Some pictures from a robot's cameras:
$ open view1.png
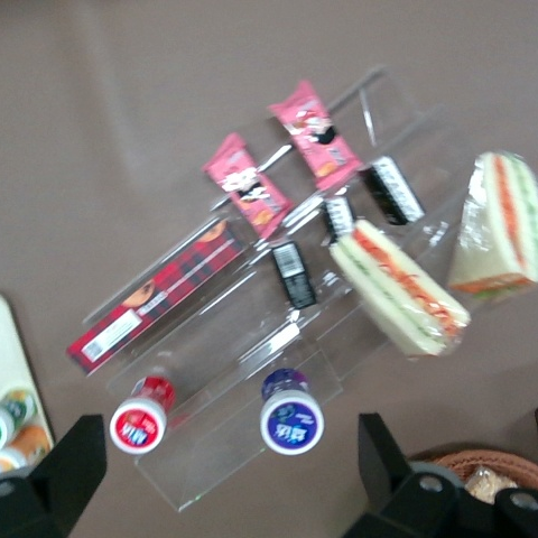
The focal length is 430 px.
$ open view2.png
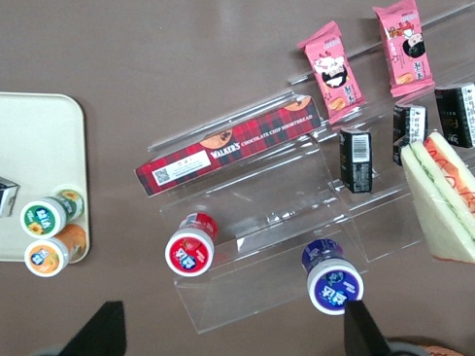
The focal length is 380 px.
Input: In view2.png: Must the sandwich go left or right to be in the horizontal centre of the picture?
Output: left
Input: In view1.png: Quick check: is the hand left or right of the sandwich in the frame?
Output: left
